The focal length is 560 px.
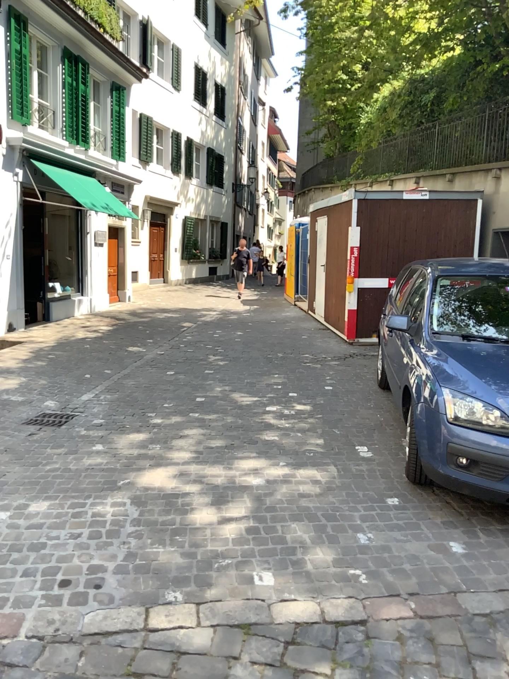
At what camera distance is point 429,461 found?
3285 millimetres

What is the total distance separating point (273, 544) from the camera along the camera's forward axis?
2.95m

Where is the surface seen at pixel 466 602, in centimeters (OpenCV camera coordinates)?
(95, 119, 253)

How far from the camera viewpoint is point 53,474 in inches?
149

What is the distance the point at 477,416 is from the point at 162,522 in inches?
74.6

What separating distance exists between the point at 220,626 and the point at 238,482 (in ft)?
4.58

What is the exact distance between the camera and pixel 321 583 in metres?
2.63

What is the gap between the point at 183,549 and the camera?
9.45 feet

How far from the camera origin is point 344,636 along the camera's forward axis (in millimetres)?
2281

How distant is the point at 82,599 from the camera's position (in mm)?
2463

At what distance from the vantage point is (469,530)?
124 inches

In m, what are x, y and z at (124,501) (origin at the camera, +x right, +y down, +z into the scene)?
(-0.79, 0.99, 3.40)

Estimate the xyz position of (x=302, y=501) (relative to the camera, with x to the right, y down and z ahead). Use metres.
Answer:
(0.28, 1.00, 3.43)

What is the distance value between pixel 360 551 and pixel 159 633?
3.72 ft

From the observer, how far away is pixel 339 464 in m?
4.05
